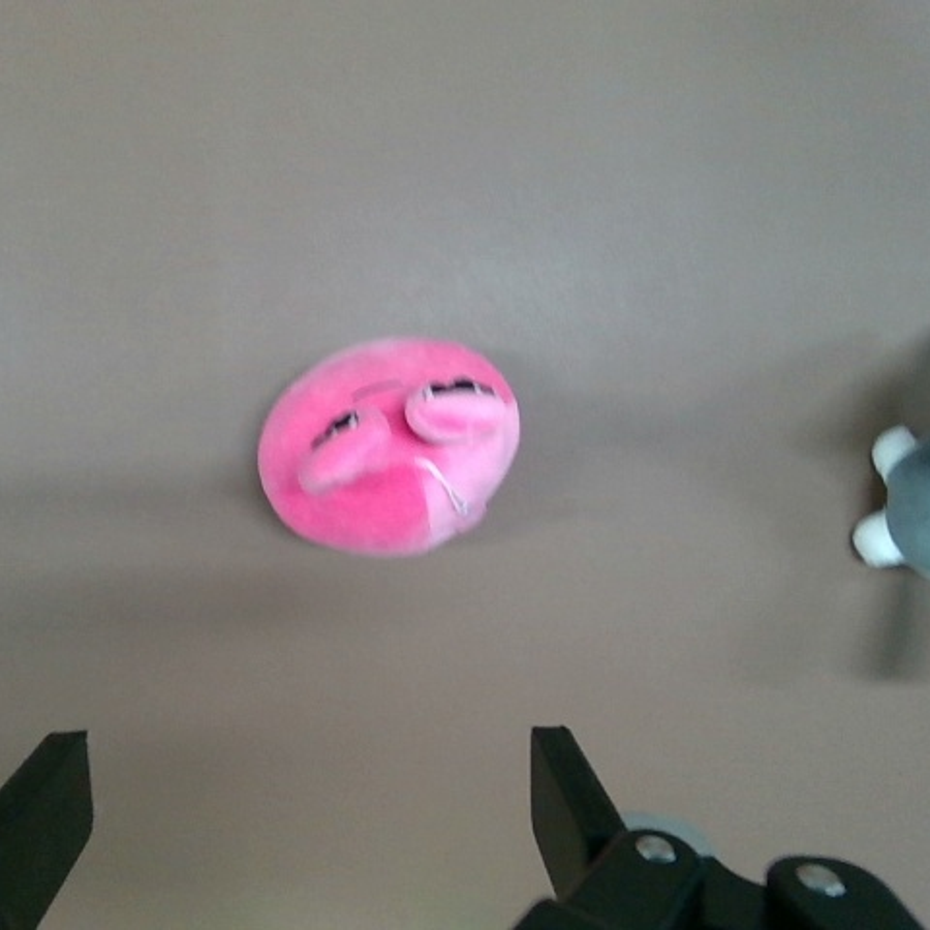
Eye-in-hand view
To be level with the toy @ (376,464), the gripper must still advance 33.9 centimeters.
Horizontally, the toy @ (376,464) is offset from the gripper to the right.
